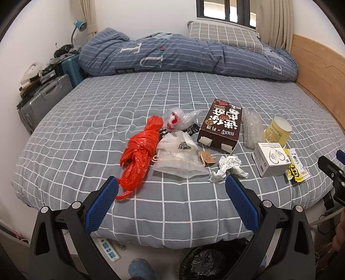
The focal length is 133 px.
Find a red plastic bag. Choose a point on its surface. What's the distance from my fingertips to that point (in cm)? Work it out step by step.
Where the fingertips would meet: pixel (171, 176), depth: about 13.1 cm
Red plastic bag: pixel (140, 153), depth: about 23.6 cm
Ahead = object depth - fingertip depth = 23.6 - 13.1 = 10.5 cm
Right of the fingertips: about -5.6 cm
Down from the fingertips: about -1.4 cm
Straight-line distance = sqrt(ahead^2 + right^2 + down^2) = sqrt(10.5^2 + (-5.6)^2 + (-1.4)^2) = 12.0 cm
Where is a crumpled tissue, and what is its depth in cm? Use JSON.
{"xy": [228, 166], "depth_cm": 23.1}
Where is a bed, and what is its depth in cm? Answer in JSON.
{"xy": [86, 121], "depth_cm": 39.8}
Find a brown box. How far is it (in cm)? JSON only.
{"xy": [221, 127], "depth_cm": 28.8}
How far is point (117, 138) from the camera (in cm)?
32.8
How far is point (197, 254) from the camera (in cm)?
32.5
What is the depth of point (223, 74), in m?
0.75
